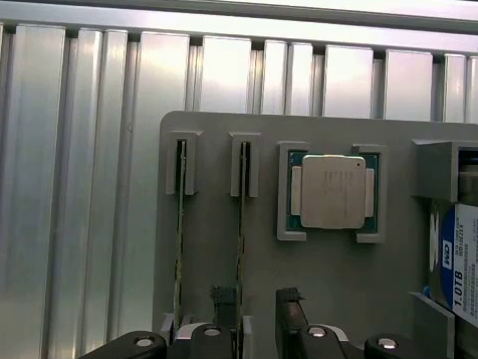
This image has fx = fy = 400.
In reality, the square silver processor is 3.7 cm wide.
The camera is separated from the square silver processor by 23.1 cm.
